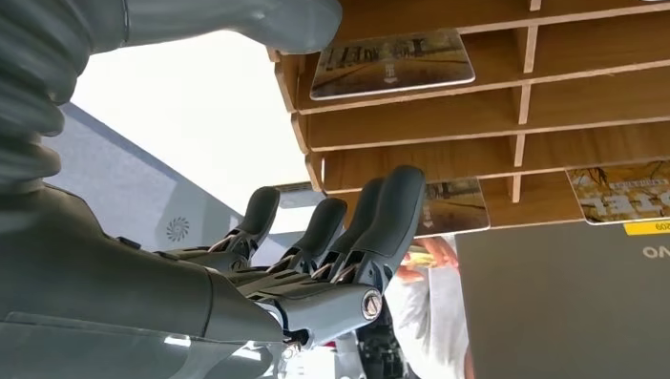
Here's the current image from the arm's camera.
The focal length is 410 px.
**Question:** how far past the surface at (637,368) is the surface at (560,233), depth-wise
**Answer:** 2.7 inches

**Question:** Can you measure the surface at (621,40) to the surface at (525,289)?
**Answer:** 9.0 inches

**Question:** Does the surface at (509,279) sit beyond the 5 inches mark from the camera? Return a boolean.
**Answer:** True

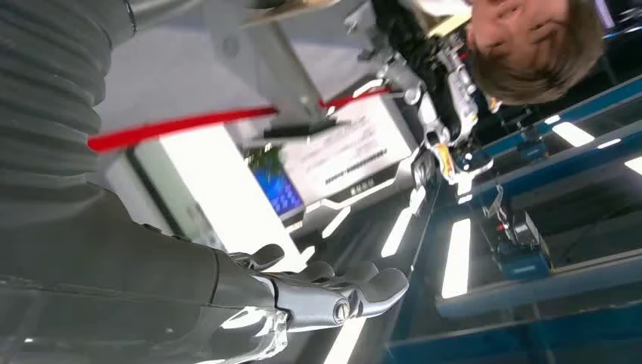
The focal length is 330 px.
**Question:** Can you measure the surface at (464,125) to the surface at (450,98)?
**Answer:** 6.8 inches

**Question:** Does the surface at (464,125) sit beyond the 140 inches mark from the camera? Return a boolean.
**Answer:** False

